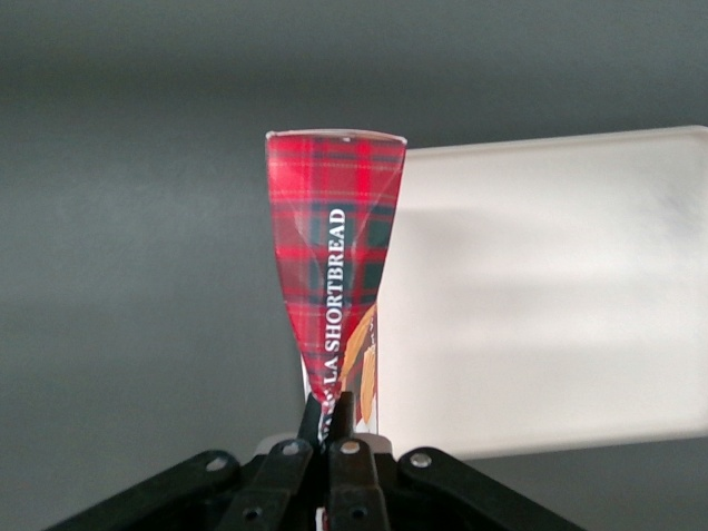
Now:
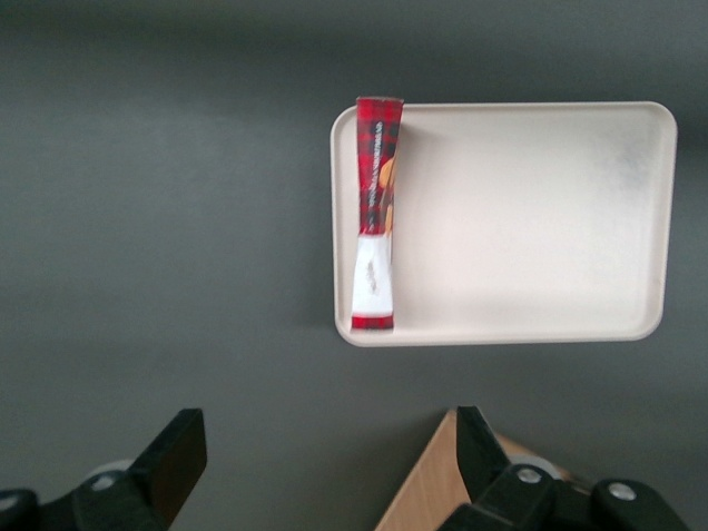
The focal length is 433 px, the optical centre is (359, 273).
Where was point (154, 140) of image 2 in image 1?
[53, 222]
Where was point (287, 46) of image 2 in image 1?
[218, 88]
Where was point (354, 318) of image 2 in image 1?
hidden
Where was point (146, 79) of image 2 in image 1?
[36, 144]
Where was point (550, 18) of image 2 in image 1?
[558, 29]
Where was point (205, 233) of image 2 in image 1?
[129, 336]
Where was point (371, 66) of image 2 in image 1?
[330, 106]
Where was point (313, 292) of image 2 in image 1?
[277, 402]
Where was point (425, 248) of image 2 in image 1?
[419, 335]
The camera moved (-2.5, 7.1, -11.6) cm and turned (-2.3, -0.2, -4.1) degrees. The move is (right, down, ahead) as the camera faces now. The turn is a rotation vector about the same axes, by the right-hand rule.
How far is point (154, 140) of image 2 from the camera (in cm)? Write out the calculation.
In image 1: (53, 222)
Lens distortion: small
Without the rotation = (53, 222) rotated by (2.3, 0.2, 4.1) degrees = (58, 183)
Parallax in x = 58 - 154 = -96 px
Pixels from centre = 58 - 359 = -301 px
Depth = (focal length * move right - pixels from centre * move ahead) / parallax = (433 * (-2.5) - (-301) * (-11.6)) / (-96) = (-1082.5 - 3491.6) / (-96) = -4574.1 / (-96) = 47.6 cm
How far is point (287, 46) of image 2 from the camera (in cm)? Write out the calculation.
In image 1: (218, 88)
Lens distortion: small
Without the rotation = (218, 88) rotated by (2.3, 0.2, 4.1) degrees = (231, 57)
Parallax in x = 231 - 287 = -56 px
Pixels from centre = 231 - 359 = -128 px
Depth = (focal length * move right - pixels from centre * move ahead) / parallax = (433 * (-2.5) - (-128) * (-11.6)) / (-56) = (-1082.5 - 1484.8) / (-56) = -2567.3 / (-56) = 45.8 cm
